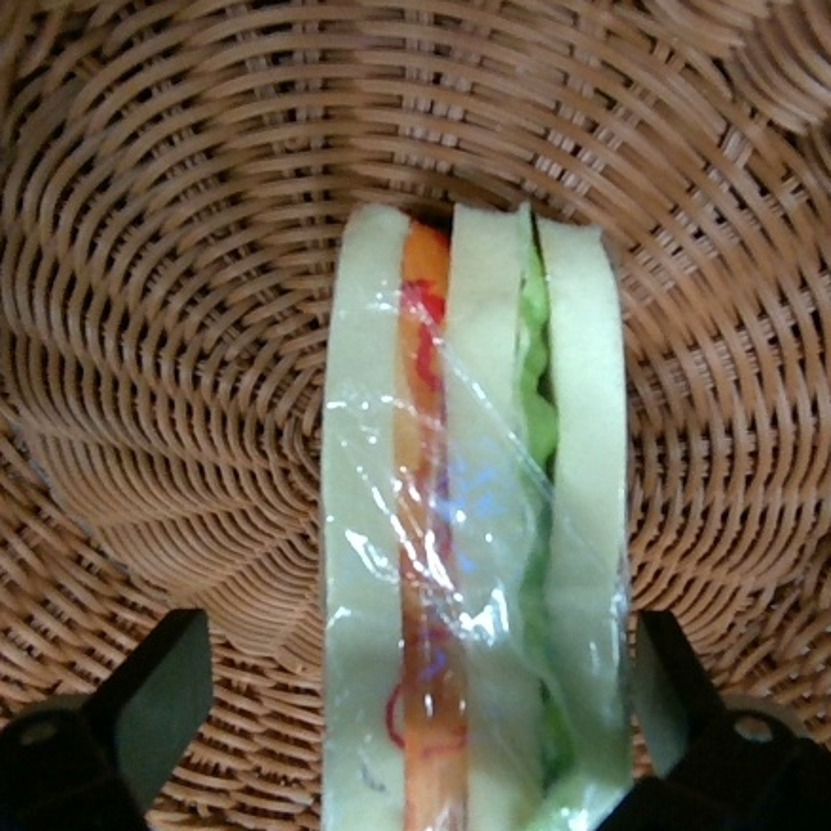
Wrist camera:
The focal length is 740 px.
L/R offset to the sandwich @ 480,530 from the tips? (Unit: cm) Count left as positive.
-1.2
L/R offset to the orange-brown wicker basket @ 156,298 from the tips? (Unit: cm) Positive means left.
6.2
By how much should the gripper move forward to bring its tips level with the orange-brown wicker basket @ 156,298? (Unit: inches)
0.6
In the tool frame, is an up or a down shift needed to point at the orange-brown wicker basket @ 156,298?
up
